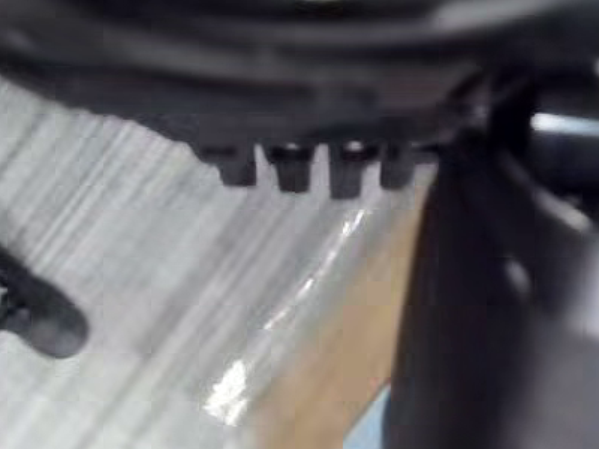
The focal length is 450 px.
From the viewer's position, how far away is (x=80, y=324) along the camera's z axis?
646 millimetres

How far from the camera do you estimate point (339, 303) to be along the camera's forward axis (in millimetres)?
686

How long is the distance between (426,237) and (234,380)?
0.69m

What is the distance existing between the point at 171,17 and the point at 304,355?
69.0 centimetres

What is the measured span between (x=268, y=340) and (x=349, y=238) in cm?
19.9

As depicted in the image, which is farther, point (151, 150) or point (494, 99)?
point (151, 150)

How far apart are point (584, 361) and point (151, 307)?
0.66m

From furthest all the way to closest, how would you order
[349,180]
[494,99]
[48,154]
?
1. [48,154]
2. [349,180]
3. [494,99]

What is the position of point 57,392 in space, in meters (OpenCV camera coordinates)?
(-0.348, 0.242, 0.670)

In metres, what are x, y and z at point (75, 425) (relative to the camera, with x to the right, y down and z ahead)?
(-0.330, 0.297, 0.688)

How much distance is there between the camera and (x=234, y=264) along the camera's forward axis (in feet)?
2.15

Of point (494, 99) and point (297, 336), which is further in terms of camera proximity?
point (297, 336)

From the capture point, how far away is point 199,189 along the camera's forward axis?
2.045 ft

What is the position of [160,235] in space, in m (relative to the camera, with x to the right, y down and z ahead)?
(-0.192, 0.015, 0.631)

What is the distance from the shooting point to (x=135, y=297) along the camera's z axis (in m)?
0.65

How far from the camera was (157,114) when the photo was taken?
0.201ft

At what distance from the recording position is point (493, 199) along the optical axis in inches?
1.96

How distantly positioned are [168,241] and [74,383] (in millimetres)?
253

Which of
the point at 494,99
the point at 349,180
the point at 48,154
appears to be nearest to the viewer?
the point at 494,99

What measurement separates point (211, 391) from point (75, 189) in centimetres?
35.6

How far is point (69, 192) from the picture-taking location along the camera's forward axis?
1.973 feet

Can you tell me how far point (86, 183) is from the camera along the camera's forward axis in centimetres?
60.2

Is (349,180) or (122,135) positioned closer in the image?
(349,180)
